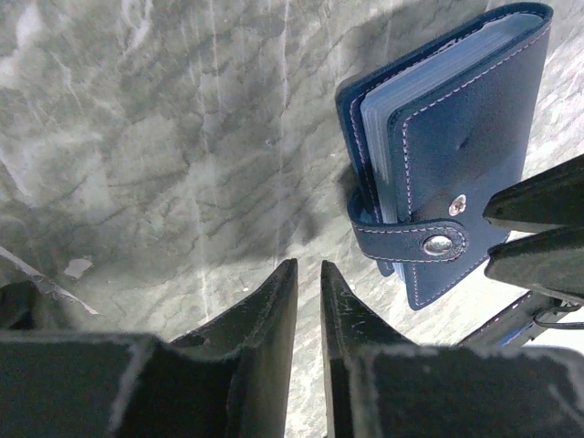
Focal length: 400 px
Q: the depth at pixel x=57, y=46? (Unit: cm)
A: 8.8
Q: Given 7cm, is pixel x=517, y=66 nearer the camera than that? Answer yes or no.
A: No
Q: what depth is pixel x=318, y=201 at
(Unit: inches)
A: 5.8
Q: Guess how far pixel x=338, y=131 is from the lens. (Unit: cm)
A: 13.3
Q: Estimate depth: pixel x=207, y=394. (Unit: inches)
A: 1.9
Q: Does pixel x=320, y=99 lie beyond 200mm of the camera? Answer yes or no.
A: No
